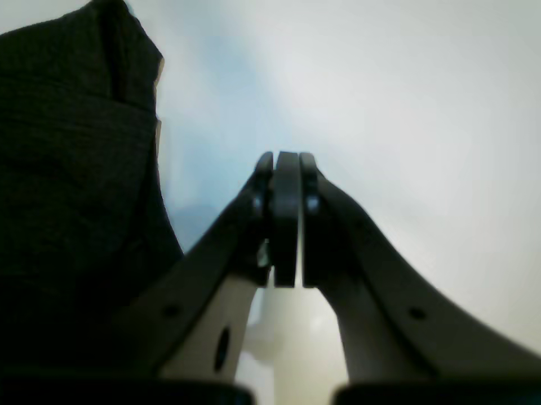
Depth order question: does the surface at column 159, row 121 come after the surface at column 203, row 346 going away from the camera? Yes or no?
yes
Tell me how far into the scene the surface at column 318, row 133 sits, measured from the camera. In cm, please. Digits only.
19.1
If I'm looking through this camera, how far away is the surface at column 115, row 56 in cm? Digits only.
19.4
